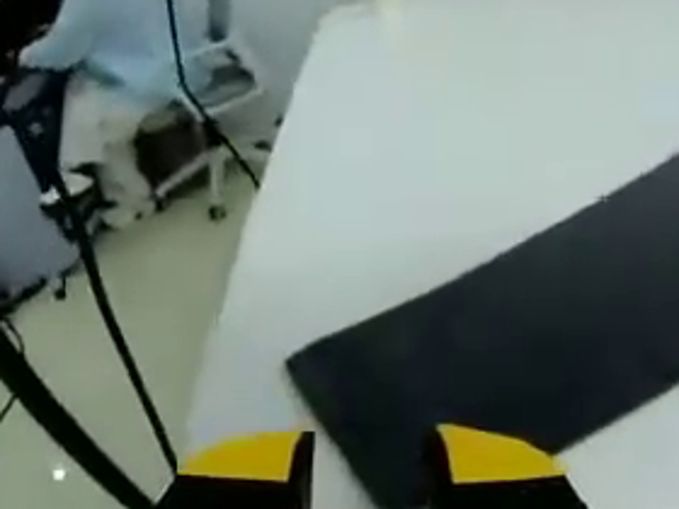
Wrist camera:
From this vantage point, how far off is the spot at (59, 78)? [meters] Leave out the unit. 1.69
Which is farther away in this picture, the spot at (158, 241) or the spot at (323, 430)? spot at (158, 241)
The spot at (413, 185) further away than the spot at (90, 6)? No
How long would a straight line from the spot at (158, 241) to the spot at (112, 100) be? [meters] Leave out the unit. 0.57
What's the distance to the spot at (677, 182) from the camera position? [meters] Leave out the unit. 0.25
